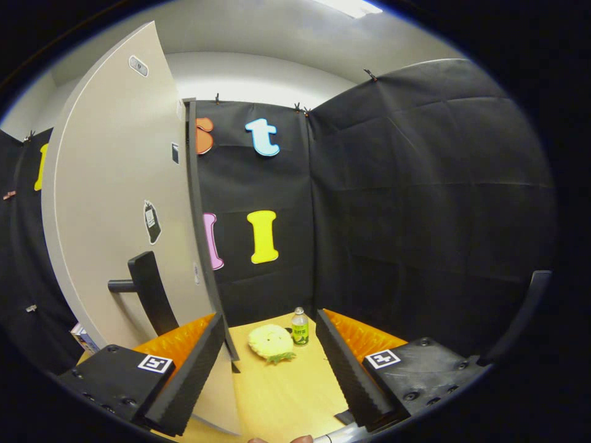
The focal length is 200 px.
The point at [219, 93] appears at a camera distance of 95.7 centimeters.
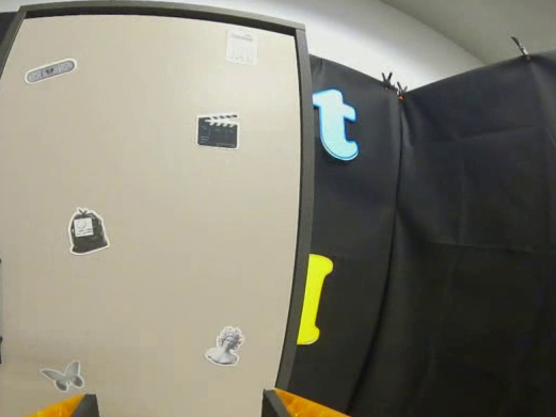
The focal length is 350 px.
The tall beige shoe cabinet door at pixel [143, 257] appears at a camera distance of 32.5 centimeters.
